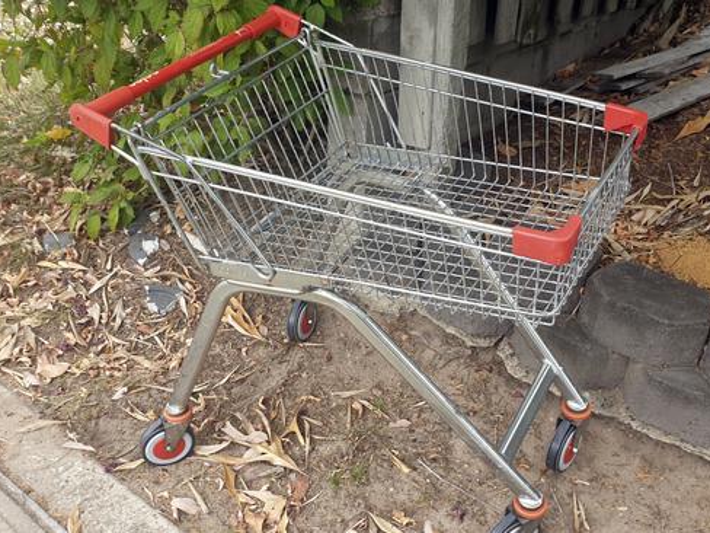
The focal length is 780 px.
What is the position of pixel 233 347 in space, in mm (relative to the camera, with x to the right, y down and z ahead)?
(-483, 322, 3108)

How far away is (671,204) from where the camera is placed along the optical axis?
307 centimetres

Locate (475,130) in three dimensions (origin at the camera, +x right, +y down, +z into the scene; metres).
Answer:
(0.56, -0.64, 3.62)

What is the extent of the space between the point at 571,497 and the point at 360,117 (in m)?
1.61

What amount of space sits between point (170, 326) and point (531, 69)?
224 cm

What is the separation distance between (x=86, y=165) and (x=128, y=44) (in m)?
1.48

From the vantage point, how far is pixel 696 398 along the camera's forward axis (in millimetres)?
2431

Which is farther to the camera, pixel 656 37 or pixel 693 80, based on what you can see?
pixel 656 37

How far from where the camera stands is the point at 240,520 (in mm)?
2467

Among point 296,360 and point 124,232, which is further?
point 124,232

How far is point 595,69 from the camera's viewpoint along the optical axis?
447 centimetres

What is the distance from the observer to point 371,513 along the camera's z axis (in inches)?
97.3

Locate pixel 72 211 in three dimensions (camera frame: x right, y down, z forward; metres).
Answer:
(-1.28, -0.25, 3.56)

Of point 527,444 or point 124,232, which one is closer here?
point 527,444

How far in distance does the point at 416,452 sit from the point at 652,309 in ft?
3.01

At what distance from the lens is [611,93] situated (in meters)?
4.04

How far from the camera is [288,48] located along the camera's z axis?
9.11 feet

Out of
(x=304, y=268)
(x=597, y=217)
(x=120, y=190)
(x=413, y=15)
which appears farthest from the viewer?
(x=120, y=190)

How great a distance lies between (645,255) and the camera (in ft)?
9.32

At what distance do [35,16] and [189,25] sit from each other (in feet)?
3.66

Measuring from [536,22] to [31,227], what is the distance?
2622mm

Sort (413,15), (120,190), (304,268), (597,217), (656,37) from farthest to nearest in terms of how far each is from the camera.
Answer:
(656,37), (120,190), (413,15), (304,268), (597,217)

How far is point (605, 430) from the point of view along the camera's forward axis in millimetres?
2693
